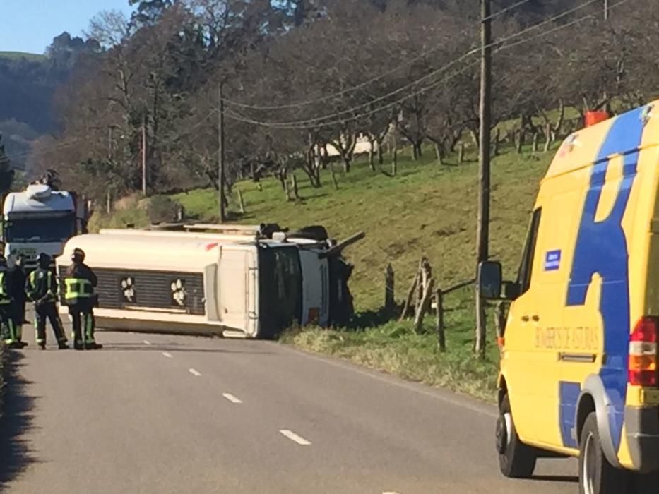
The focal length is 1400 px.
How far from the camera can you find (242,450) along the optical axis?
13023 mm

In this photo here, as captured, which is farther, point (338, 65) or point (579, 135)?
point (338, 65)

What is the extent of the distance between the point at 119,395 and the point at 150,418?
8.34 feet

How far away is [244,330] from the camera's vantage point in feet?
105

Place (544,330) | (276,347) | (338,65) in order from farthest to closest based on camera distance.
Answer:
(338,65) → (276,347) → (544,330)

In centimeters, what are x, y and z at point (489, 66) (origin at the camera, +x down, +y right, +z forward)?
(-346, 308, 2692)

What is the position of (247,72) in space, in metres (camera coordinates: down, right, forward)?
(-9.67, -4.53, 77.62)

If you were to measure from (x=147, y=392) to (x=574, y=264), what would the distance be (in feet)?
32.7

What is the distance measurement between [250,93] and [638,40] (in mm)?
30903

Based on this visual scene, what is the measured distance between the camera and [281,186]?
7350 cm

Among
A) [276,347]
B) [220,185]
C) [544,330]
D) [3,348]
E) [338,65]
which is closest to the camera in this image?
[544,330]

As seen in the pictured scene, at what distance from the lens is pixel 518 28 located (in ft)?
255

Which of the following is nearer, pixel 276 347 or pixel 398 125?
pixel 276 347

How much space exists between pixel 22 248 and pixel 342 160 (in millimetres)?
34846

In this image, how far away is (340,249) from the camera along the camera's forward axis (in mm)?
34812

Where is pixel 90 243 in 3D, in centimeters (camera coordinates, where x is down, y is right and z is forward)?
(-10, -609, 3566)

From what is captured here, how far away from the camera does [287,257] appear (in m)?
33.1

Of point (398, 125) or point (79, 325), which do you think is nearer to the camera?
point (79, 325)

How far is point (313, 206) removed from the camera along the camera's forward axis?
203 ft

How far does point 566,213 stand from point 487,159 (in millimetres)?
16469

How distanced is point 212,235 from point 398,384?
15498 millimetres

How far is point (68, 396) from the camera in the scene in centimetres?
1770

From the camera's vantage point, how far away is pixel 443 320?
29109 mm
